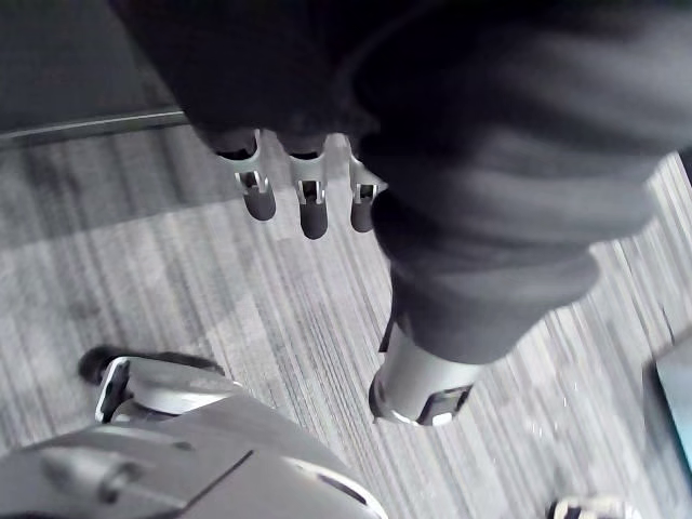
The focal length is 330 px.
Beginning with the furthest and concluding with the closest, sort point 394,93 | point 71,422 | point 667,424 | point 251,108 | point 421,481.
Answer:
point 667,424 → point 421,481 → point 71,422 → point 251,108 → point 394,93

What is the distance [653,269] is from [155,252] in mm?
1347

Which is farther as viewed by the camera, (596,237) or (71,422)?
(71,422)

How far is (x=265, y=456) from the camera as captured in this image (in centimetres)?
18.1

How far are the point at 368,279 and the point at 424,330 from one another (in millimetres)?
598

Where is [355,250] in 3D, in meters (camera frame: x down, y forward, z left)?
(-0.041, 0.680, 0.004)

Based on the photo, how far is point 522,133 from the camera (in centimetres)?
5.2

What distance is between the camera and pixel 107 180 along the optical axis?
1.822 feet

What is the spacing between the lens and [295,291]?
0.629 m

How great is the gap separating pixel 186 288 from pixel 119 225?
0.488ft

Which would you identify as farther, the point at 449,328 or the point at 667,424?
the point at 667,424

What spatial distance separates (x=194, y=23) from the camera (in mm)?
69

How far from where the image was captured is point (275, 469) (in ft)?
0.563

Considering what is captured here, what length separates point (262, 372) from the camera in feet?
1.917

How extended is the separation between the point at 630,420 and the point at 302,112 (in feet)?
3.857

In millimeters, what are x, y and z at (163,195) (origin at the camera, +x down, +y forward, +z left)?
(-133, 581, 342)

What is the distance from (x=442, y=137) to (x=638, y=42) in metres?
0.028

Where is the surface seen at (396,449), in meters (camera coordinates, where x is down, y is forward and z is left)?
(0.347, 0.638, -0.076)

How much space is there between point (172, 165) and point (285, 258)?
261 millimetres

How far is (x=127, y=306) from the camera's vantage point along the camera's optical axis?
535 millimetres

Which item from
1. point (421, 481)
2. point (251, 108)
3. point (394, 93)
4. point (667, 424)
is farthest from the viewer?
point (667, 424)

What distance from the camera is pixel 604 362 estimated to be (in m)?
0.879

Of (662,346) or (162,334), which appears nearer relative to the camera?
(162,334)
